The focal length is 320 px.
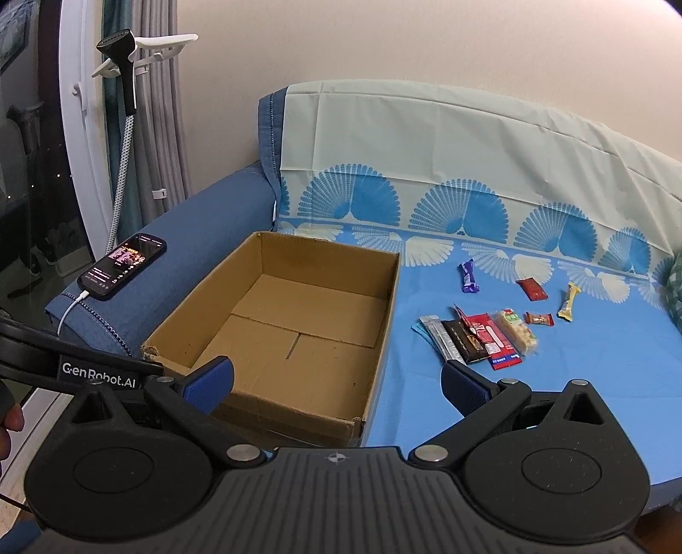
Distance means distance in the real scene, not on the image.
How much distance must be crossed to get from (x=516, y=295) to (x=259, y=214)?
0.622 meters

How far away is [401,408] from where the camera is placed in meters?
0.426

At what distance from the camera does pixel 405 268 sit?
0.722m

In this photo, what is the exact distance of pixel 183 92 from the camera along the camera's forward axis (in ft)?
2.952

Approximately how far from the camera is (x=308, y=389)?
1.372 ft

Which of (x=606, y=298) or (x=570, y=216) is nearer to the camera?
(x=606, y=298)

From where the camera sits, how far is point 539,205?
0.697 m

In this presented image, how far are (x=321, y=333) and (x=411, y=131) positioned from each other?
0.535m

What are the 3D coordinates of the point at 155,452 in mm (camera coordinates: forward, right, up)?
(51, -37, -34)

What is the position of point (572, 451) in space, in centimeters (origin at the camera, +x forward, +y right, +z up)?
(4.7, 4.9, -3.5)

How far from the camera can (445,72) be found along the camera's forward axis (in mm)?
711

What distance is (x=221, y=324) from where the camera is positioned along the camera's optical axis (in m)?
0.504

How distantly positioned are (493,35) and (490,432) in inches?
39.25

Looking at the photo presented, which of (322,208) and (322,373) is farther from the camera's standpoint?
(322,208)

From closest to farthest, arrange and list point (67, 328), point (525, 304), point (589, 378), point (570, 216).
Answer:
1. point (67, 328)
2. point (589, 378)
3. point (525, 304)
4. point (570, 216)

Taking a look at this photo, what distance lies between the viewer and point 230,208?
647 mm

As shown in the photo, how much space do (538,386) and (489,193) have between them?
0.495m

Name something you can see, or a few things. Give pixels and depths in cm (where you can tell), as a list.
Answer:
- dark window [26,213]
- red packet [532,290]: 64.3 cm
- snacks [482,337]: 52.9 cm
- yellow stick [569,303]: 57.7 cm
- garment steamer [126,77]: 56.2 cm
- purple bar [469,277]: 65.9 cm
